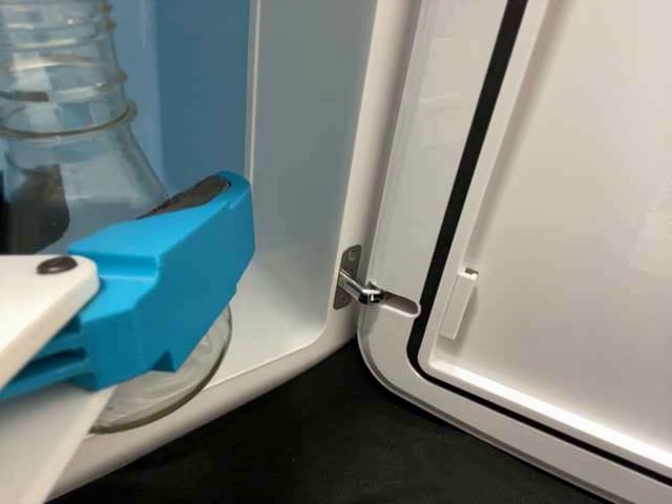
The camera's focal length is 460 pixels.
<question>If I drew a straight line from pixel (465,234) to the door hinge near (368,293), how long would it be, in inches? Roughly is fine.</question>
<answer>2</answer>
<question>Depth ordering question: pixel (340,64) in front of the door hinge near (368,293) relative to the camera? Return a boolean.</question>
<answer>True</answer>
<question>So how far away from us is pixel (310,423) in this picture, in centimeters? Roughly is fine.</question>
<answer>22</answer>
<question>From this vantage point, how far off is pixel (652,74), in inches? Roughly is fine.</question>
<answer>6</answer>
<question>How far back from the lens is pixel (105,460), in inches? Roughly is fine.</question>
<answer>7</answer>
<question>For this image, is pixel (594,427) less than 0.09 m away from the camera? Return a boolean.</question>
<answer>False</answer>
